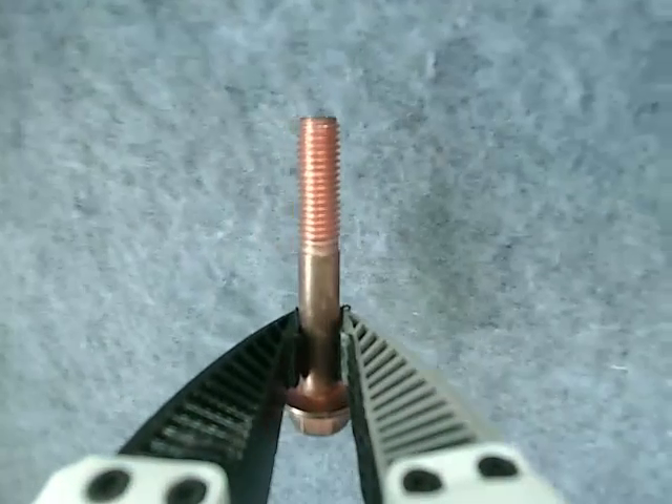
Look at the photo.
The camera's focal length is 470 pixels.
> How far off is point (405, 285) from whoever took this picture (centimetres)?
14.3
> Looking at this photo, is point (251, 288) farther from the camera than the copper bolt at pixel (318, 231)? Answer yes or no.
yes
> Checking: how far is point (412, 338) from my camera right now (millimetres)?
149
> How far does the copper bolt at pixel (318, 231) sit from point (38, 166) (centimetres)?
11.6
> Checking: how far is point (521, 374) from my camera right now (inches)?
5.7
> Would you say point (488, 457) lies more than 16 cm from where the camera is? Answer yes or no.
no
